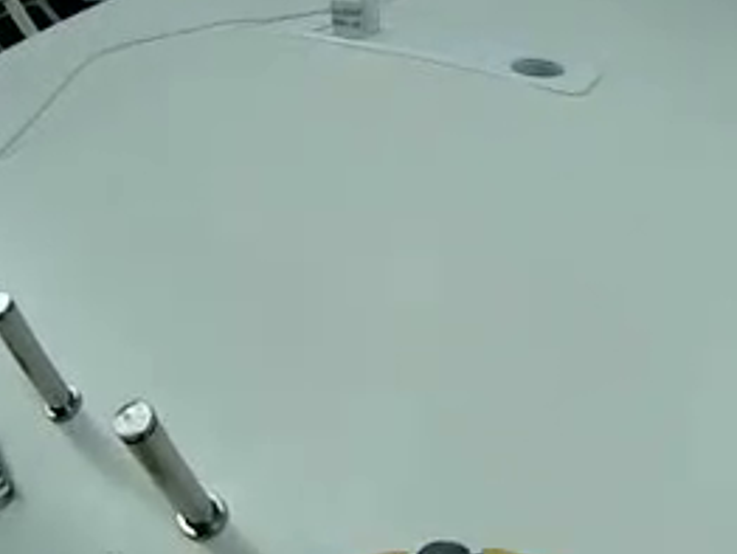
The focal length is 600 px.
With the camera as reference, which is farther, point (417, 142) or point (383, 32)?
point (383, 32)

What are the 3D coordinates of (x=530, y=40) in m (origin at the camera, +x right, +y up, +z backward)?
(0.135, 0.206, -0.472)

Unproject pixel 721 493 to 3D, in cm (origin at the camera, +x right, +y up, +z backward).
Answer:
(11.6, -7.3, -16.3)

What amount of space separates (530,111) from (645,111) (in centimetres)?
8.4

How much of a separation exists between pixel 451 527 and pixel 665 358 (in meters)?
0.109

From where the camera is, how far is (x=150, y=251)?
0.954 ft

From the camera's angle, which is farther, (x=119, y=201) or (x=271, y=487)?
(x=119, y=201)

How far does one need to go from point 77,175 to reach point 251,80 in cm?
15.8

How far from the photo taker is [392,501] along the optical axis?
18.0 centimetres

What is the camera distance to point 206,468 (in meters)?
0.195

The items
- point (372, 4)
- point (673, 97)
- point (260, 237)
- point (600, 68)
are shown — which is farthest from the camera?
point (372, 4)

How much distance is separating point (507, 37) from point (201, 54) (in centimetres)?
27.8

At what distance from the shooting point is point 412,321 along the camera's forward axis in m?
0.238

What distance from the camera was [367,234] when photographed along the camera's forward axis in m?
0.283

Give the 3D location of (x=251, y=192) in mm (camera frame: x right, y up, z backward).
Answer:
(-65, 46, -322)

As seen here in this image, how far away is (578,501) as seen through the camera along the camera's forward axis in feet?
0.562

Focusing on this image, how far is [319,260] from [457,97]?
0.185 m

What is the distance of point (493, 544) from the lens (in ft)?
0.540

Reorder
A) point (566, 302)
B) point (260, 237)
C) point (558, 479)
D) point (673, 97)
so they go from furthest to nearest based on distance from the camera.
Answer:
point (673, 97), point (260, 237), point (566, 302), point (558, 479)

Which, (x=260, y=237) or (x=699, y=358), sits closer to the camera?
(x=699, y=358)

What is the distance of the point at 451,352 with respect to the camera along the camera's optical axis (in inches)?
8.80

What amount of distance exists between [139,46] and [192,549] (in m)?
0.538

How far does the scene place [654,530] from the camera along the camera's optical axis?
0.521 ft
